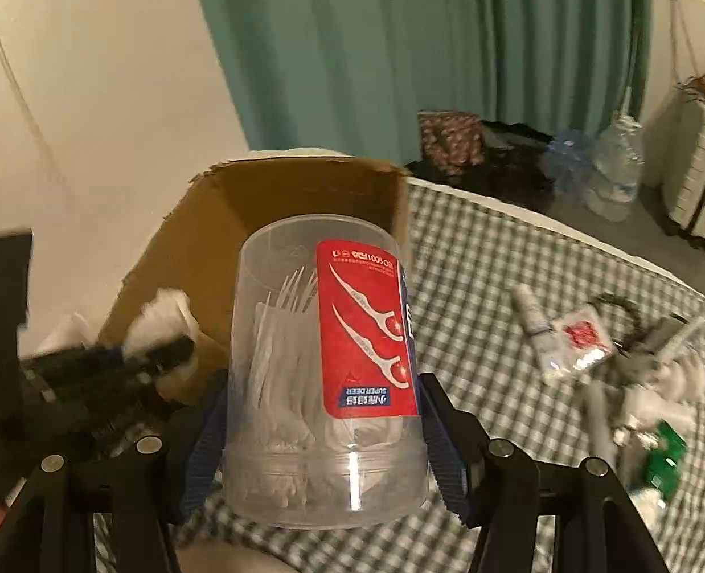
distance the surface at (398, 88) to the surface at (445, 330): 99 cm.
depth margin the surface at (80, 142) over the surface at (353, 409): 25 cm.
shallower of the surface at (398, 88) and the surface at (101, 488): The surface at (101, 488).
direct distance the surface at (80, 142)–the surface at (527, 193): 144 cm.
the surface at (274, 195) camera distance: 35 cm.
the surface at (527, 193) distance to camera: 127 cm.
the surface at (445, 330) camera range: 35 cm.
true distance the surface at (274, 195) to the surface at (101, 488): 33 cm.
